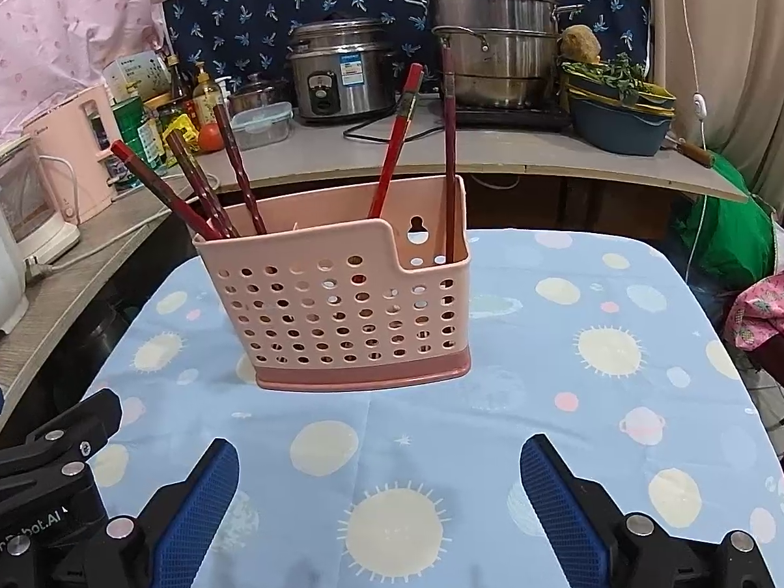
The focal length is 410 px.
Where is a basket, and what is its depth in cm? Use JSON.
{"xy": [332, 301], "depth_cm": 27.4}
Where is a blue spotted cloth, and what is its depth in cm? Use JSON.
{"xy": [379, 583], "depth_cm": 21.3}
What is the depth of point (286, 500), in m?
0.262
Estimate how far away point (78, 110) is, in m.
0.497
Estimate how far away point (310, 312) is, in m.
0.279
